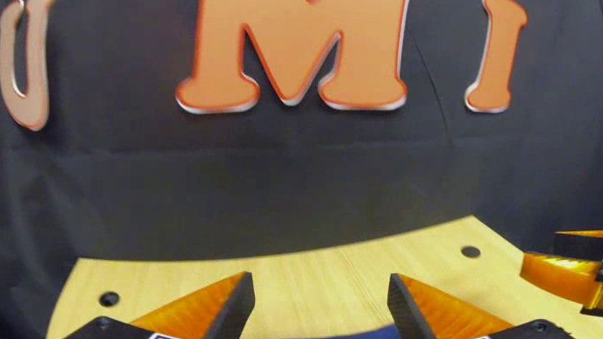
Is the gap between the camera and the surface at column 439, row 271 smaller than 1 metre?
Yes.

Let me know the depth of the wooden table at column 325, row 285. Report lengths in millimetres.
546 millimetres.

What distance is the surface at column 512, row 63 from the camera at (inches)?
16.7 inches.

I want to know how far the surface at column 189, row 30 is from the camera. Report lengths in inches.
12.1 inches.

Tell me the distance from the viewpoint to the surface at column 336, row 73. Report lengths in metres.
0.377 metres.

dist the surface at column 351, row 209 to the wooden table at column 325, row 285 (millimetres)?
197 millimetres.

